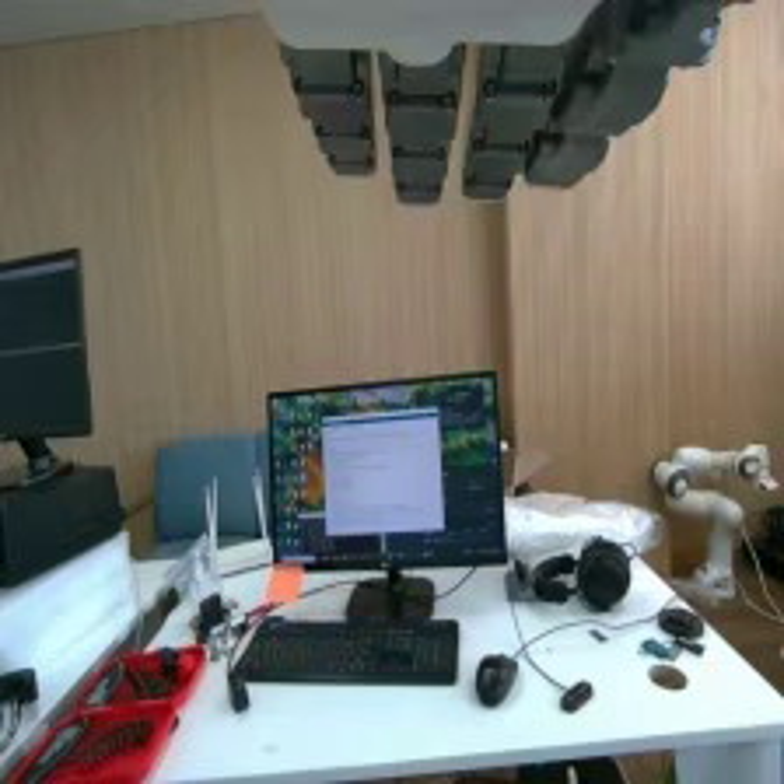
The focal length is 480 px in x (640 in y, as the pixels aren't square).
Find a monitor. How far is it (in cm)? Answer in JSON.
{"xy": [393, 477], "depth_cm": 109.0}
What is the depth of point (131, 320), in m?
2.76
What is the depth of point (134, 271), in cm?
274.9
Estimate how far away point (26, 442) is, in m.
1.19
